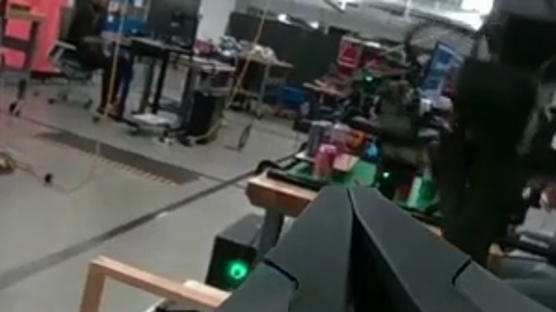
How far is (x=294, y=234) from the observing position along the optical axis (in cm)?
8.4

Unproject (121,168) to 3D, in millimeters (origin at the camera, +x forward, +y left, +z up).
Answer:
(4811, 1228, -88)

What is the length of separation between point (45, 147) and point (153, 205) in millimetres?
1272

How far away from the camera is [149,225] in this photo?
3.704 meters

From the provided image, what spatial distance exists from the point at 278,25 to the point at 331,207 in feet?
19.568

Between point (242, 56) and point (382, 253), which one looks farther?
point (242, 56)

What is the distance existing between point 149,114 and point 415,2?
2.758 metres

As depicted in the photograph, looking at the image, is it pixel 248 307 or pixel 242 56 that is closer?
pixel 248 307

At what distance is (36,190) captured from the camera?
389.7 cm

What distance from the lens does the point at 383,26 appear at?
5668mm

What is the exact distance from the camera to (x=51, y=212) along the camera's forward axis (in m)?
3.569

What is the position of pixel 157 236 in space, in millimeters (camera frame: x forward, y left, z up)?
(3559, 698, -463)

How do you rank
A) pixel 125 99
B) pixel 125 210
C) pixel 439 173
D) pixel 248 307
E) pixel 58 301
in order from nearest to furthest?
pixel 248 307 → pixel 439 173 → pixel 58 301 → pixel 125 210 → pixel 125 99

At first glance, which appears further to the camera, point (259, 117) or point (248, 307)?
point (259, 117)

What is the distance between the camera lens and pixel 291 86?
6.011m

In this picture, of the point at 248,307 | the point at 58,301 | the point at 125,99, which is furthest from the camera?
the point at 125,99

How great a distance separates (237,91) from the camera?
6.029 metres

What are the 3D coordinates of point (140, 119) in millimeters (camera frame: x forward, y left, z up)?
(5710, 1292, 349)

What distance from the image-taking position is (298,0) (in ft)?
19.065

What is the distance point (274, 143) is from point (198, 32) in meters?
1.344

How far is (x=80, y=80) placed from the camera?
21.087 feet

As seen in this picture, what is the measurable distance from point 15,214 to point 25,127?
6.631 feet

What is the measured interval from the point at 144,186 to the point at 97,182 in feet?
1.090
